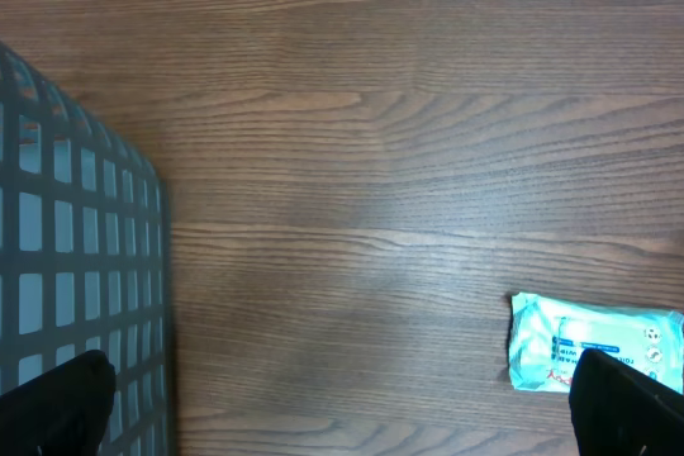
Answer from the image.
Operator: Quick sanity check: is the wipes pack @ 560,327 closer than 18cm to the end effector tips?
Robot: No
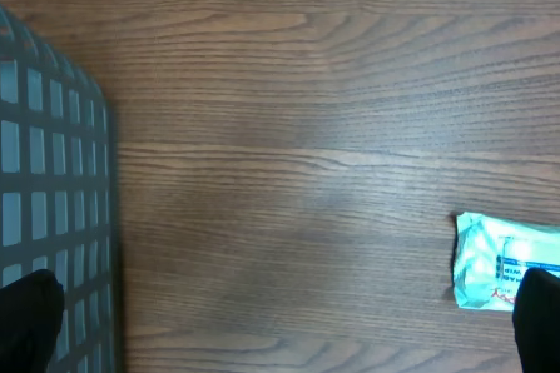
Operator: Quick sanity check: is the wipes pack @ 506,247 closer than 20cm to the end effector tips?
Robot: No
